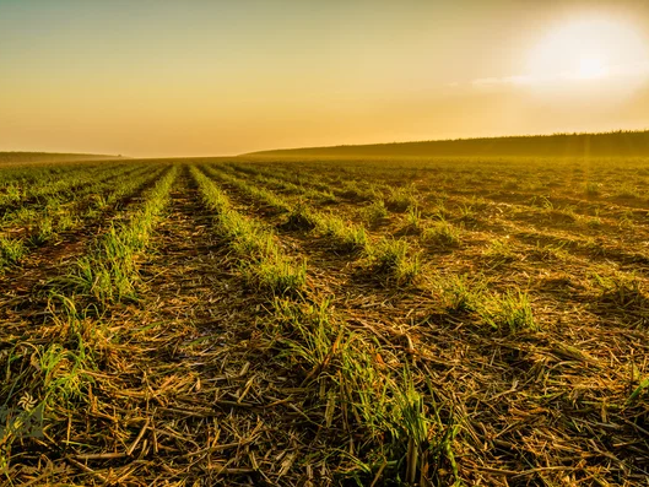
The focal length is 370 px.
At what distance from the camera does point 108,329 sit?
2.75 m

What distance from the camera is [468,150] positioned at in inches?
2818

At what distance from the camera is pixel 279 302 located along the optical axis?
3279 mm

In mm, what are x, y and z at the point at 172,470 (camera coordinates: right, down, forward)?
(-696, 1037, 1684)

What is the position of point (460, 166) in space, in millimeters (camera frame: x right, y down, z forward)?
(9648, -5474, 26384)

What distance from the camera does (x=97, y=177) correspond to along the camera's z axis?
60.1 feet

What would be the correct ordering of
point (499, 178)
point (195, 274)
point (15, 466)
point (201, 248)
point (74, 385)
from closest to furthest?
point (15, 466) < point (74, 385) < point (195, 274) < point (201, 248) < point (499, 178)

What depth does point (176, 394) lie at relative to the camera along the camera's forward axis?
2181 millimetres

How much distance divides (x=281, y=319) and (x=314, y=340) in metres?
0.49

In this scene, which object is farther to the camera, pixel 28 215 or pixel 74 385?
pixel 28 215

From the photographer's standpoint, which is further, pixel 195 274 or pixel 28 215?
pixel 28 215

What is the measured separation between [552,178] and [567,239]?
484 inches

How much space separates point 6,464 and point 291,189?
11919mm

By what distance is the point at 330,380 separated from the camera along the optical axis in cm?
225

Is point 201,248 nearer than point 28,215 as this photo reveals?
Yes

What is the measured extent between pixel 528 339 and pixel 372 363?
4.22ft

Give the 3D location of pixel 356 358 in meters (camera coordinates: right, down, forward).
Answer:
(0.21, 0.75, 2.42)

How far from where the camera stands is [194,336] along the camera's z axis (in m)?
2.84

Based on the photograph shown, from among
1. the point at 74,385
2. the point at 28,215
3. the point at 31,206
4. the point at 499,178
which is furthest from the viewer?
the point at 499,178

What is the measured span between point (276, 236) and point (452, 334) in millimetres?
3805

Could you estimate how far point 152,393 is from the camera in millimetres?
2179

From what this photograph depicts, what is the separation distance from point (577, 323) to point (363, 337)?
5.90 ft

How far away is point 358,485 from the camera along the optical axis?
152 cm
